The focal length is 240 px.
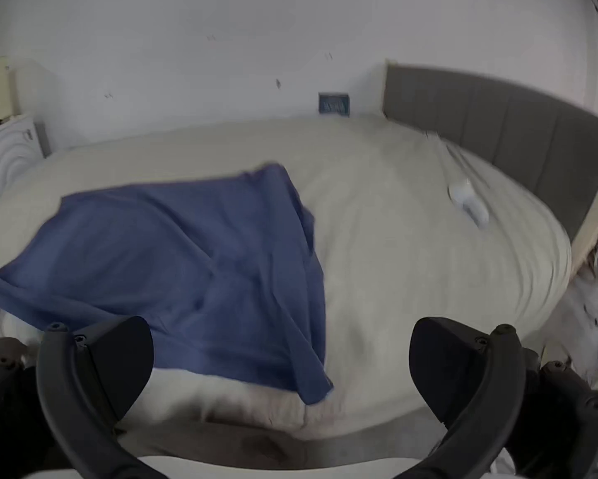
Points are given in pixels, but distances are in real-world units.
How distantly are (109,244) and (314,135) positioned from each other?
622mm

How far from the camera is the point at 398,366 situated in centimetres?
21.3

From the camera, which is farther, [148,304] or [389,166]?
[389,166]

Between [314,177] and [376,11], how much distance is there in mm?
1199

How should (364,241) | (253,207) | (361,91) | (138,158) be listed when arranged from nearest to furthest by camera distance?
(364,241) < (253,207) < (138,158) < (361,91)

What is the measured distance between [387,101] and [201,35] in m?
1.02

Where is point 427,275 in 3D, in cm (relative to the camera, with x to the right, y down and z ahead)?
(17.7, 5.4, 29.6)

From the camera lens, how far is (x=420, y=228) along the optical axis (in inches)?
14.39

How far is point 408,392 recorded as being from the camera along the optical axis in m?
0.19

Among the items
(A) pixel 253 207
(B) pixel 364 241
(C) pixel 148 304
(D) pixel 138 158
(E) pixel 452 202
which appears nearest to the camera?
(C) pixel 148 304

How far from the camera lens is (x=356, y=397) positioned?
19.2 cm

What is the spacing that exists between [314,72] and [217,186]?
100.7cm

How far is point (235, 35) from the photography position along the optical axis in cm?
82.1

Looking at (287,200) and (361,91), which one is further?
(361,91)

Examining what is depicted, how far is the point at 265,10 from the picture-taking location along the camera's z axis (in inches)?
29.89

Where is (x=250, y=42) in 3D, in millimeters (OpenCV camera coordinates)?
(-226, -965, 862)

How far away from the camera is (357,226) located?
372mm

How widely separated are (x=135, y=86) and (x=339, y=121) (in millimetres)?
1096

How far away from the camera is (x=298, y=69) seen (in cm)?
100.0

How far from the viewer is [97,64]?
0.70m

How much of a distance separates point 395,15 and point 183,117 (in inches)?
53.17

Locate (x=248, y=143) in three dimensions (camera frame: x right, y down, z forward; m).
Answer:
(-0.150, -0.284, 0.645)
